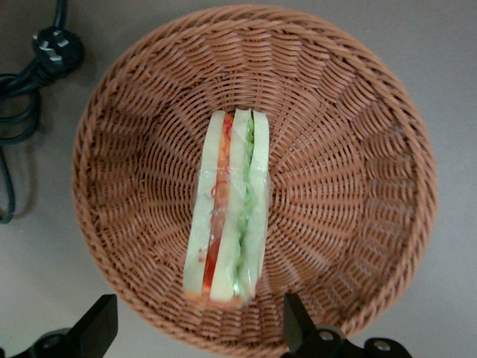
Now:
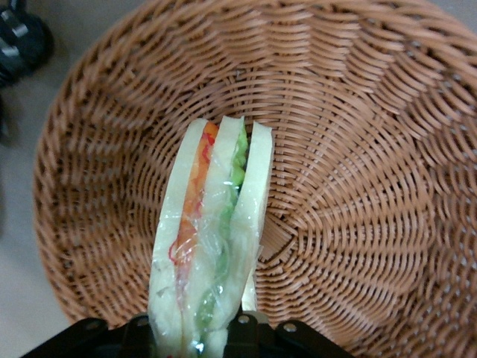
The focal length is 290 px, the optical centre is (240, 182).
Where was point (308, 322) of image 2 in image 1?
[279, 264]
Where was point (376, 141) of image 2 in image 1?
[321, 122]
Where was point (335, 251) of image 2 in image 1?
[295, 204]
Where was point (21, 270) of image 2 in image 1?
[47, 236]
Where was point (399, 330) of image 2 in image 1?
[345, 265]
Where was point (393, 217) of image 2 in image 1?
[336, 178]
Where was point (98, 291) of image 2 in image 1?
[117, 241]
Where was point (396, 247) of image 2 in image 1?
[339, 200]
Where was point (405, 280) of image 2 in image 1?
[348, 227]
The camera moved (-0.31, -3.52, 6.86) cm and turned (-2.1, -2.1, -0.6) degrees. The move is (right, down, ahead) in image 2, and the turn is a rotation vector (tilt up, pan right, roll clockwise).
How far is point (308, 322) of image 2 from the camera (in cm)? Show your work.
Match in image 1: (279, 264)
Lens distortion: small
Corrected for the turn = (279, 264) rotated by (2.1, 2.1, 0.6) degrees = (289, 254)
Parallax in y = 254 − 322 = -68 px
Pixels from centre = 254 − 182 = 72 px
Depth = (focal length × move down − pixels from centre × move ahead) ÷ parallax = (290 × (-3.52) − 72 × 6.86) ÷ (-68) = (-1020.8 − 493.92) ÷ (-68) = -1514.72 ÷ (-68) = 22.3 cm
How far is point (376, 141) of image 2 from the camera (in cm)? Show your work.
Match in image 1: (321, 122)
Lens distortion: small
Corrected for the turn = (321, 122) rotated by (2.1, 2.1, 0.6) degrees = (334, 111)
Parallax in x = 334 − 376 = -42 px
Pixels from centre = 334 − 240 = 94 px
Depth = (focal length × move right − pixels from centre × move ahead) ÷ parallax = (290 × (-0.31) − 94 × 6.86) ÷ (-42) = (-89.9 − 644.84) ÷ (-42) = -734.74 ÷ (-42) = 17.5 cm
